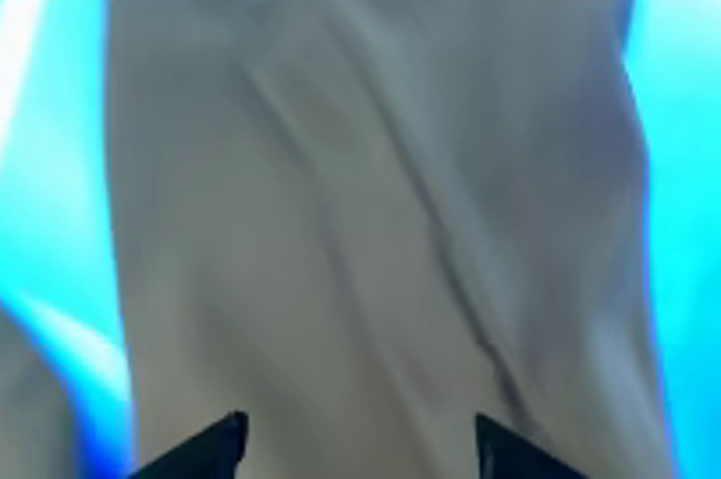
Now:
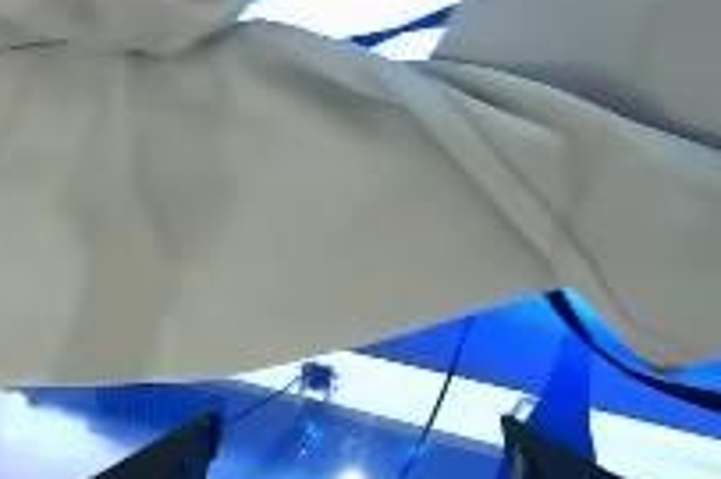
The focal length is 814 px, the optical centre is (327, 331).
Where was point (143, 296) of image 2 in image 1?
out of view
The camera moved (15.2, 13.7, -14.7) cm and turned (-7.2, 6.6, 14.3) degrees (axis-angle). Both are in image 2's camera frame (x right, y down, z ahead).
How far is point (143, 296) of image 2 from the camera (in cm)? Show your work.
Same point in image 1: out of view, so can't triangulate
Depth ≈ 39.2 cm
